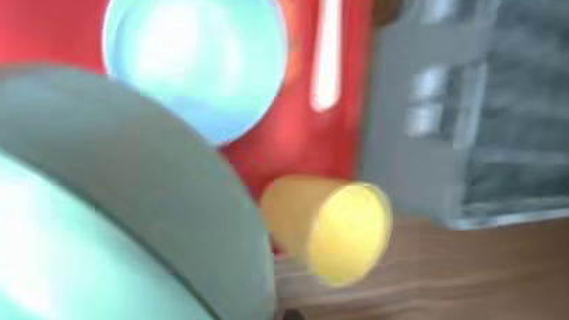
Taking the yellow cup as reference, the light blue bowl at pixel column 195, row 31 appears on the left side in the photo.
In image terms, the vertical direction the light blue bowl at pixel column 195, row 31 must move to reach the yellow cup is down.
